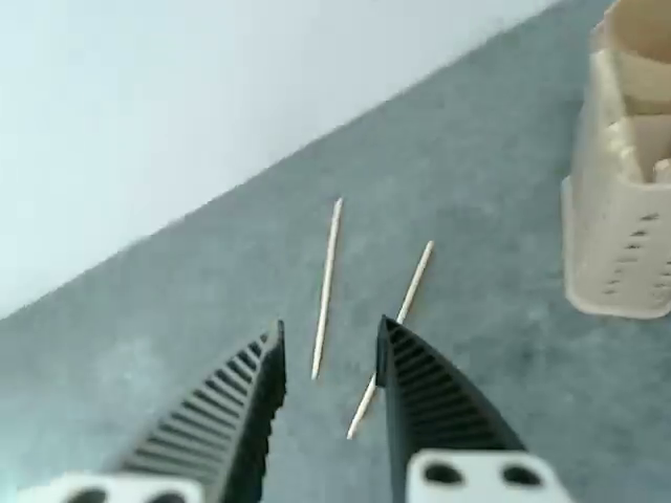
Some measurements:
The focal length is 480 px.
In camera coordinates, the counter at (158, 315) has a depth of 0.42m.
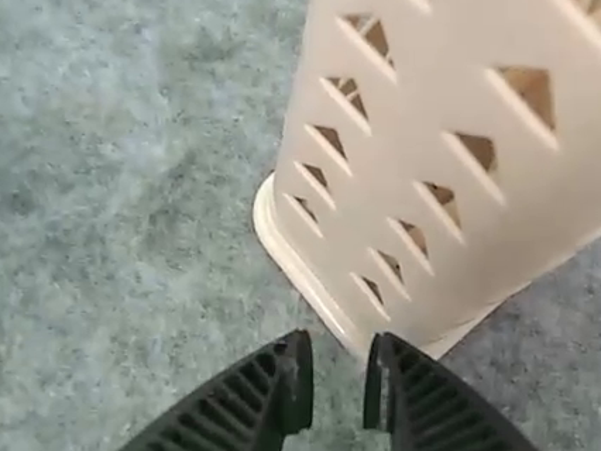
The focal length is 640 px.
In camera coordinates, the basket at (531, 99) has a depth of 0.08m.
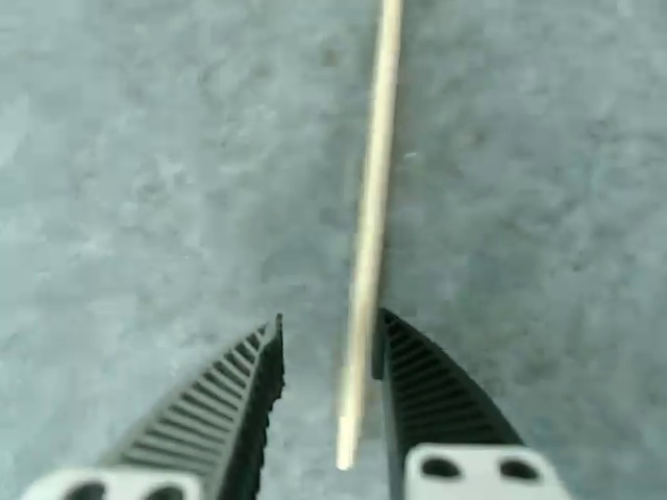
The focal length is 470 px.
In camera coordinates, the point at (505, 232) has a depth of 0.12m.
